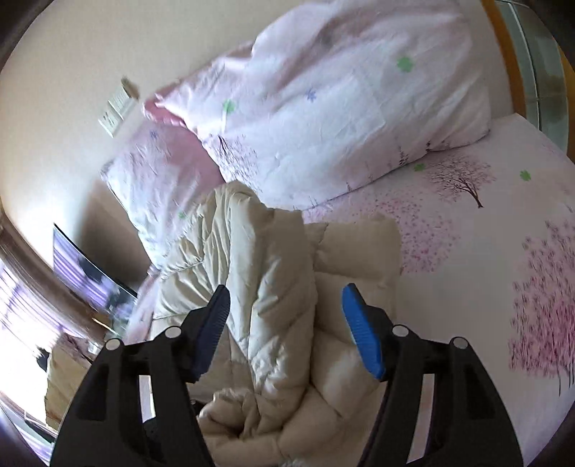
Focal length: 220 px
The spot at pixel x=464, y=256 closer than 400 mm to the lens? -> yes
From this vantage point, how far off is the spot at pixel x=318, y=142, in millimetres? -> It's about 299 mm away.
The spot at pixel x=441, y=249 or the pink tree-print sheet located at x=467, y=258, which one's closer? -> It's the pink tree-print sheet located at x=467, y=258.
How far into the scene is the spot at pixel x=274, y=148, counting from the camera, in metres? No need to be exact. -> Roughly 0.33 m from the viewpoint.
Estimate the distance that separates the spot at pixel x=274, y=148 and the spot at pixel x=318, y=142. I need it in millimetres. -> The distance is about 73 mm.
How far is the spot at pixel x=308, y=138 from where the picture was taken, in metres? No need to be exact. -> It's about 0.30 m away.
